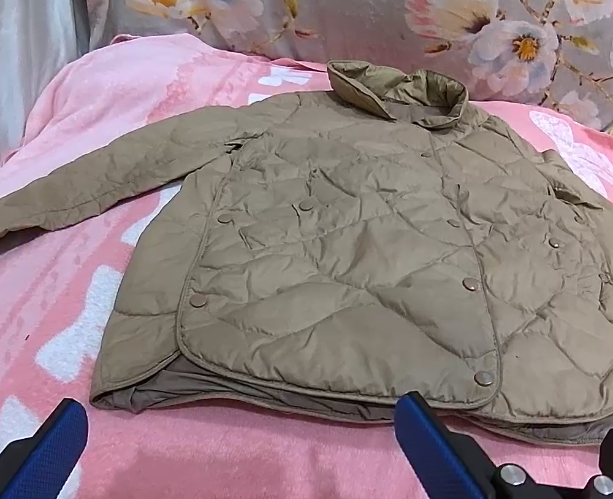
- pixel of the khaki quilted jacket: (361, 269)
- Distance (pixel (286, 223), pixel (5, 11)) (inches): 22.8
